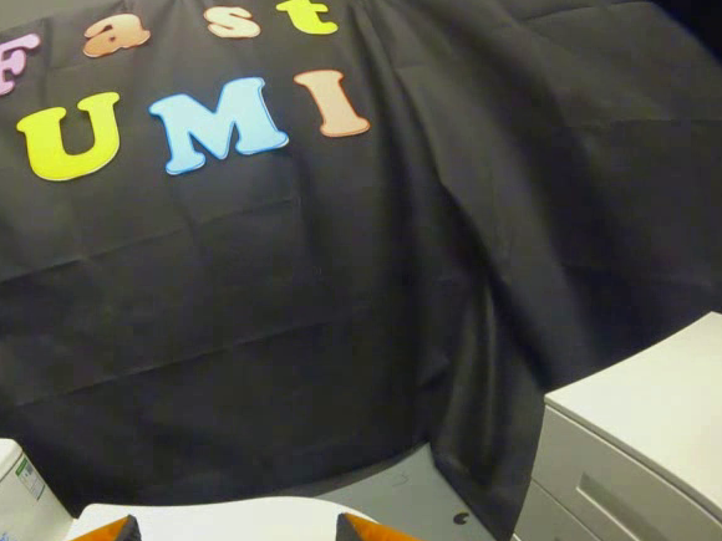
(1) Which is the closer of the two, point [209, 93] or point [87, 440]?
a: point [209, 93]
b: point [87, 440]
Solution: b
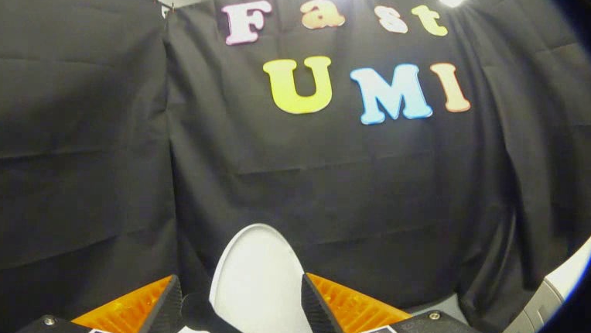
(2) Which is the closer of the two, point [119, 180] or point [358, 130]?
a: point [119, 180]
b: point [358, 130]
Solution: a
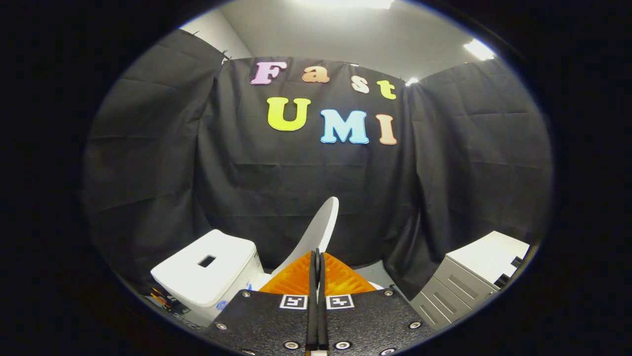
(3) Which is the closer of the two, the tank at [210, 270] or point [252, 210]?
a: point [252, 210]
b: the tank at [210, 270]
Solution: b
